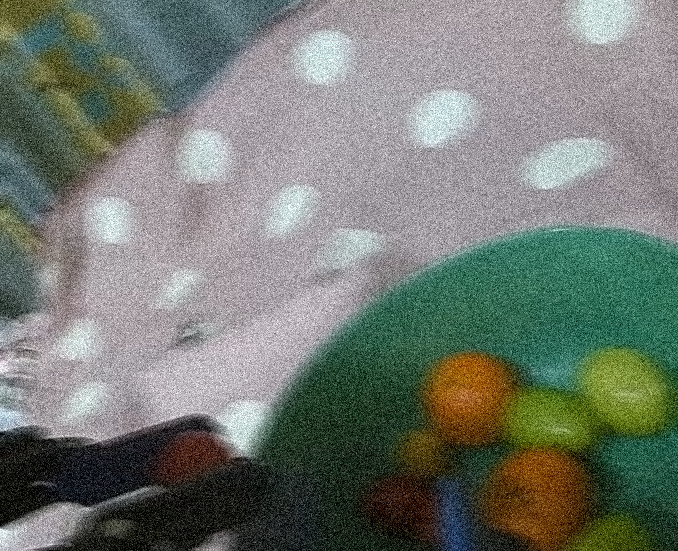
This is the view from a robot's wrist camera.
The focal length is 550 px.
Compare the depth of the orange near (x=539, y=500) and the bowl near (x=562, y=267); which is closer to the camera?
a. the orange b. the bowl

a

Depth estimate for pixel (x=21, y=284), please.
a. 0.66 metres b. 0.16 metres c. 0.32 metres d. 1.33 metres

d

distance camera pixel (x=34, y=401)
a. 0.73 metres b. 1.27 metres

a

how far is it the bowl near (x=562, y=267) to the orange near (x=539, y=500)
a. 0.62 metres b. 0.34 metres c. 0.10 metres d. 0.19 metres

c

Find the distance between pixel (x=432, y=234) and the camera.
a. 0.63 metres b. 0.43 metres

b

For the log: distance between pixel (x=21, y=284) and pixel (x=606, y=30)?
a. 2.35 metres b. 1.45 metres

b

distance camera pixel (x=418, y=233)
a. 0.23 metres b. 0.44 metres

b

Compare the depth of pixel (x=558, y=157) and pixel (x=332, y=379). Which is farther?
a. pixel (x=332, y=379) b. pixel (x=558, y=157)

b

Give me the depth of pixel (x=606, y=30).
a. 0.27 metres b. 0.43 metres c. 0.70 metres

b

